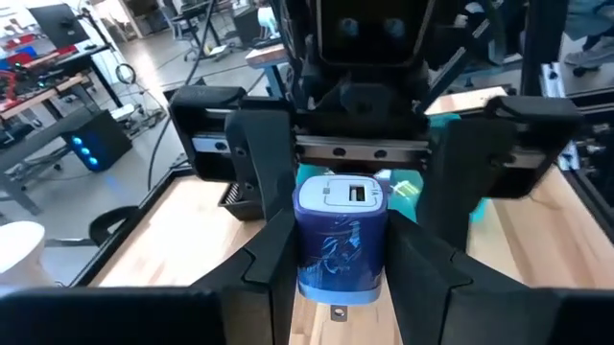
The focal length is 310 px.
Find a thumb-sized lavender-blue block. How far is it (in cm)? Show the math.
Location: (342, 239)
Edges: (340, 174), (340, 304)
Span in the image = 304 - 174 = 130 px
Actual span: about 4.0 cm
Distance = focal length * actual span / span in the image = 310 * 4.0 / 130 = 9.5 cm
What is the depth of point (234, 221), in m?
0.55
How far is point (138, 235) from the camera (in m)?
0.60
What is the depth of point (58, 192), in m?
3.05
